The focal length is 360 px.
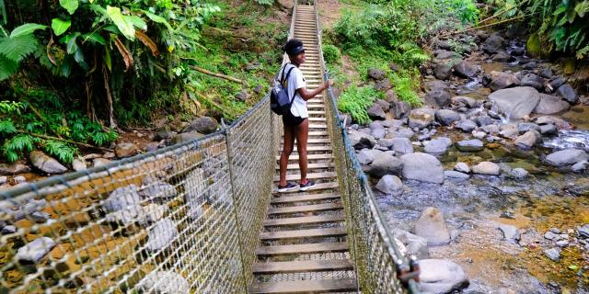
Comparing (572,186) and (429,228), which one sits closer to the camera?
(429,228)

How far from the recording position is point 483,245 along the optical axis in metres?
4.69

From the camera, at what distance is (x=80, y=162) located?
5.24 metres

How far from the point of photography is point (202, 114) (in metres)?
7.50

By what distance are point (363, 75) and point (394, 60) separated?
1.65 m

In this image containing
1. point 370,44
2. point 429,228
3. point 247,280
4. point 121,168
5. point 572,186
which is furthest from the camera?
point 370,44

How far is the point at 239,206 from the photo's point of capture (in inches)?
103

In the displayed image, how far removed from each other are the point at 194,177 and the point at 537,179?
656 centimetres

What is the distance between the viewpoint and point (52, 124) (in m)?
5.41

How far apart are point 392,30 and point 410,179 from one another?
6.88 m

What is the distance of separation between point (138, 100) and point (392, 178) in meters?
4.82

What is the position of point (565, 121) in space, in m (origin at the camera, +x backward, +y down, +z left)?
(-8.93, -0.63, -6.79)

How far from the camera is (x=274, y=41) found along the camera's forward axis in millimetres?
10727

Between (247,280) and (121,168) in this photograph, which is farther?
(247,280)

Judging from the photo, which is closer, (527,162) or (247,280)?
(247,280)

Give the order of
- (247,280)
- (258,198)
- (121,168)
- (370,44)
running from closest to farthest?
1. (121,168)
2. (247,280)
3. (258,198)
4. (370,44)

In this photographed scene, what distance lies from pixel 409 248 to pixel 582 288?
1836 mm

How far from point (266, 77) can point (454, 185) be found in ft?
17.7

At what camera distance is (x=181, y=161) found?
6.01 ft

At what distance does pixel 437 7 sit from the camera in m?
11.7

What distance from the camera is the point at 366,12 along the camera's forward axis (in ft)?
38.8

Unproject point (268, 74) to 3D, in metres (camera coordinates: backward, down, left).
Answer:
(-9.54, -1.93, 0.70)

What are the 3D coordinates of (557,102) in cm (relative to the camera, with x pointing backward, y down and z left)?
(-966, -121, -712)
